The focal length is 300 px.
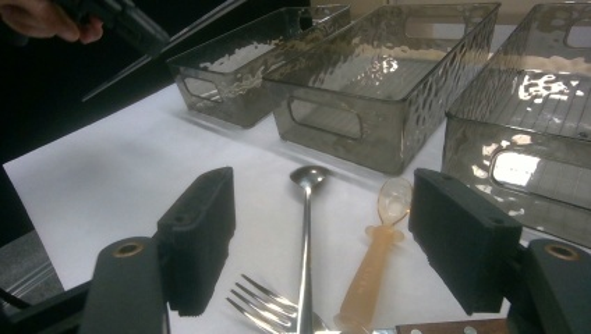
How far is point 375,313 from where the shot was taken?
186 mm

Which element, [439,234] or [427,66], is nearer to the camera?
[439,234]

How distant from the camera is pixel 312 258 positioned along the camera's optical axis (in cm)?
22.5

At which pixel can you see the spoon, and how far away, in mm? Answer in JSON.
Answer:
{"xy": [304, 230], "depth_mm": 231}

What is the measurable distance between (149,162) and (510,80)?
0.434m

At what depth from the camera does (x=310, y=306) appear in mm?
186

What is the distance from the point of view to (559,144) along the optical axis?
0.541 feet

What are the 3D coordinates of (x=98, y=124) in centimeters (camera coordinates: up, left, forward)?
(7.0, 32.2, 49.3)

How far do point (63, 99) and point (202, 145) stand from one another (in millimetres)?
759

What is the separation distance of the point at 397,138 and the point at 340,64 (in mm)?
202

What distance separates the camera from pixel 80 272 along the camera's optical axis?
25.6 cm

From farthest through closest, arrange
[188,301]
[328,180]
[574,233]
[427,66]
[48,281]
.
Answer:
[48,281]
[427,66]
[328,180]
[574,233]
[188,301]

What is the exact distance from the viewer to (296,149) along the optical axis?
33.5 cm

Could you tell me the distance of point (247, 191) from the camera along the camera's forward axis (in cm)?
29.7

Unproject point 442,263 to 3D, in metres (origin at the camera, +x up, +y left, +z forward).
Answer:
(-0.026, -0.039, 0.080)

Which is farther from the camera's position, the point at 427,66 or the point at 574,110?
the point at 427,66

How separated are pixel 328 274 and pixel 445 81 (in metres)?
0.210

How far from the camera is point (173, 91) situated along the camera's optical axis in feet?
1.782
